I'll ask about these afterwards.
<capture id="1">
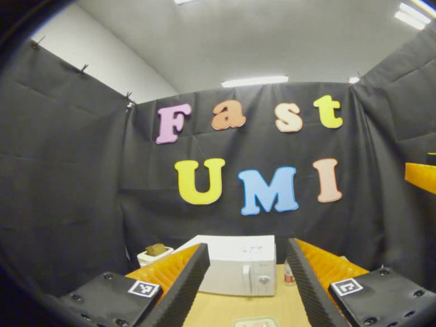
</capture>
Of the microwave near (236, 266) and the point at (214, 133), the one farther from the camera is the point at (214, 133).
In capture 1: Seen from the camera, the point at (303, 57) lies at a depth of 82.5 inches.
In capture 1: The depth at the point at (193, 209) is 47.5 inches.
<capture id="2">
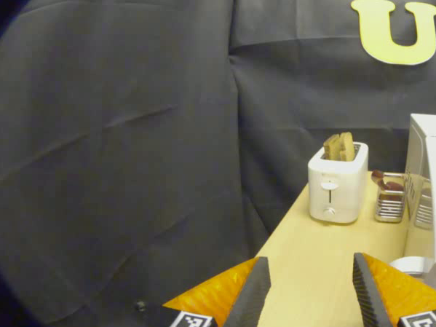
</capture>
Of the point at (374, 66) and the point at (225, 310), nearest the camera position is the point at (225, 310).
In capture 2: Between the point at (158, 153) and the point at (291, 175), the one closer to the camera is the point at (158, 153).
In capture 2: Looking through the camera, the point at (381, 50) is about 24.2 inches away.
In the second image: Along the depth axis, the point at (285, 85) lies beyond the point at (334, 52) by 6.0 inches.
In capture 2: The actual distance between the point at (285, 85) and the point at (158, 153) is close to 22.5 inches.
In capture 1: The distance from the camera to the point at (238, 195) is 45.8 inches.
